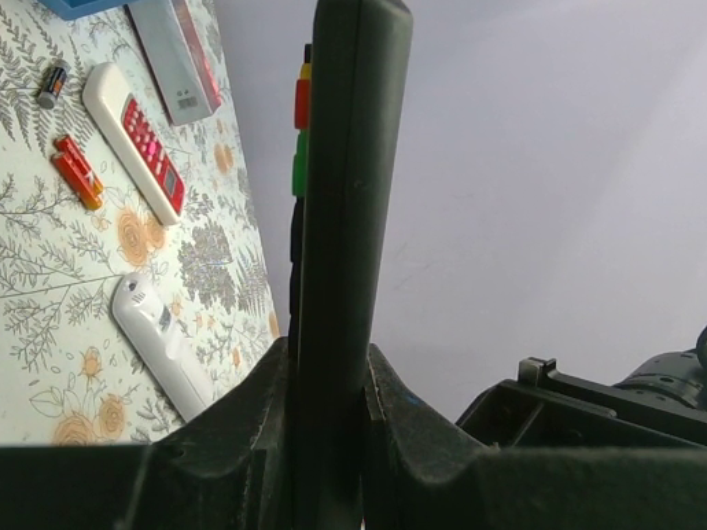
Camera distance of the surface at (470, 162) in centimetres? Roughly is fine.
About 79 cm
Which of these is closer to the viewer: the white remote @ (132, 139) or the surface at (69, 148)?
The surface at (69, 148)
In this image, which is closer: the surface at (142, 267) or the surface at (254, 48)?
The surface at (142, 267)
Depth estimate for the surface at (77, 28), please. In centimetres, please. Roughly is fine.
About 39 cm
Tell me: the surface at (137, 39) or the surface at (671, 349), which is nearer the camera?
The surface at (137, 39)
